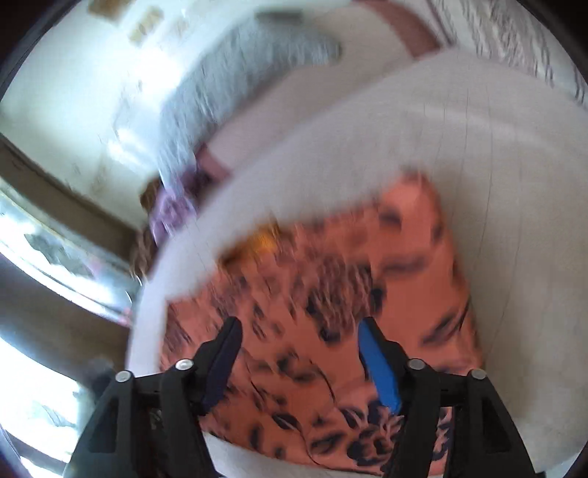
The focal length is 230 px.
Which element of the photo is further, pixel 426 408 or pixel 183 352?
pixel 183 352

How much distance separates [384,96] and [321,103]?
144mm

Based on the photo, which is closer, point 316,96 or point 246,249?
point 246,249

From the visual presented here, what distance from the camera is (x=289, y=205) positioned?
1.122ft

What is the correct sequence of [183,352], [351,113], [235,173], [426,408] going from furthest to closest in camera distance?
[235,173] > [351,113] > [183,352] > [426,408]

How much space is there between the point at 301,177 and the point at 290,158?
0.09m

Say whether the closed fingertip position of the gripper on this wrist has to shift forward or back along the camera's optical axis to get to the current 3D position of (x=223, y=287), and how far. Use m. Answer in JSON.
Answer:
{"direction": "forward", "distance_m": 0.176}

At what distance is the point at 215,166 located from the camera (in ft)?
1.86

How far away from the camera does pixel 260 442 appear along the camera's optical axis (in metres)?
0.15

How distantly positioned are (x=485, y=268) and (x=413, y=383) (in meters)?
0.14

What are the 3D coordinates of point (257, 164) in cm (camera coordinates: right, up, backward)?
(-9.9, 22.3, -51.2)

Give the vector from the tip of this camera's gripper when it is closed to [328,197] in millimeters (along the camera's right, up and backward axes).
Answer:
(39, 117, -168)

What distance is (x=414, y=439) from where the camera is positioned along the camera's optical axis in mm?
39

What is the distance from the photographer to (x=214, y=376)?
0.07 metres

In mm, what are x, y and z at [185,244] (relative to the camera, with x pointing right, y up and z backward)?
(-289, 35, -536)

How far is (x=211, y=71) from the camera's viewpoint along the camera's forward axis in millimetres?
354

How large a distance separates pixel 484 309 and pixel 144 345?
62.3 cm

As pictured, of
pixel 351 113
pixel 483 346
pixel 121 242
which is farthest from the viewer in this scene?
pixel 121 242

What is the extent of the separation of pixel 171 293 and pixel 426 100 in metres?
0.63

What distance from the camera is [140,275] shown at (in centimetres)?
67.9

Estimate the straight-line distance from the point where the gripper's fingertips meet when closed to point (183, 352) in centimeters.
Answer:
26.6

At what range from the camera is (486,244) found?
0.14 metres

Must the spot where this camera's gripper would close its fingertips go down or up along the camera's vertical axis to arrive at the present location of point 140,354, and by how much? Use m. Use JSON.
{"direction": "down", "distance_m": 0.203}

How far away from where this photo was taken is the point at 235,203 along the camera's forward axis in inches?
18.42

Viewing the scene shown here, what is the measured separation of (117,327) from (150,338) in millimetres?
827

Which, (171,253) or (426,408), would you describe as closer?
(426,408)

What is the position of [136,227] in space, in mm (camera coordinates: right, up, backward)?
(-1033, 198, -1197)
